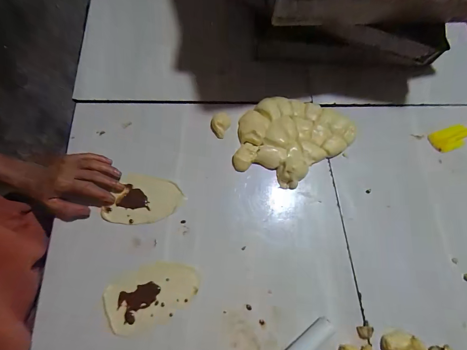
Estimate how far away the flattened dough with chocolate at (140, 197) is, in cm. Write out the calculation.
Endpoints: (100, 213), (183, 194)
Actual size ≈ 14.9 cm
Size in the image = √((183 - 100)² + (213 - 194)²) = 85 px
Focal length ≈ 250 px
Distance from the camera = focal length · actual size / size in the image = 250 · 14.9 / 85 = 43.8 cm
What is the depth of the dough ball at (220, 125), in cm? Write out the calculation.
Endpoints: (220, 112), (220, 139)
Actual size ≈ 5.4 cm
Size in the image = 139 - 112 = 27 px
Distance from the camera = focal length · actual size / size in the image = 250 · 5.4 / 27 = 50.0 cm
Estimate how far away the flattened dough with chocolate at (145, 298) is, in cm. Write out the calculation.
Endpoints: (106, 317), (197, 272)
Actual size ≈ 15.7 cm
Size in the image = √((197 - 106)² + (317 - 272)²) = 102 px
Distance from the camera = focal length · actual size / size in the image = 250 · 15.7 / 102 = 38.5 cm
